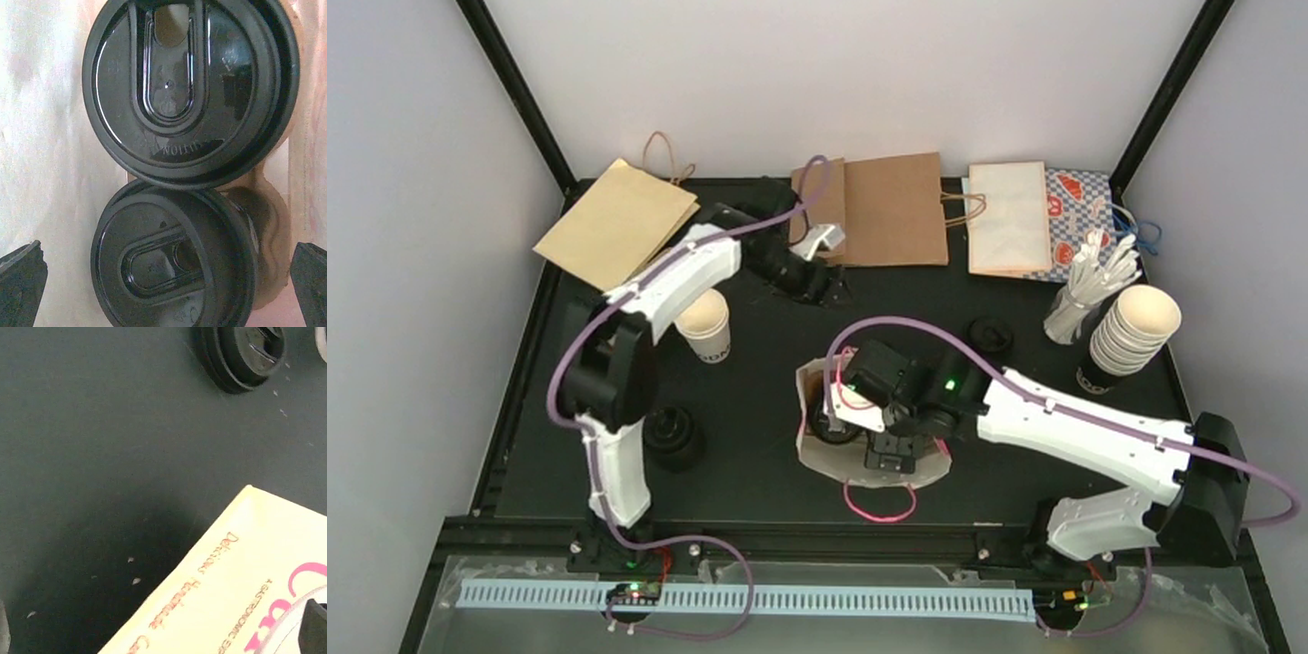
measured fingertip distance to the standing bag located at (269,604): 120 millimetres
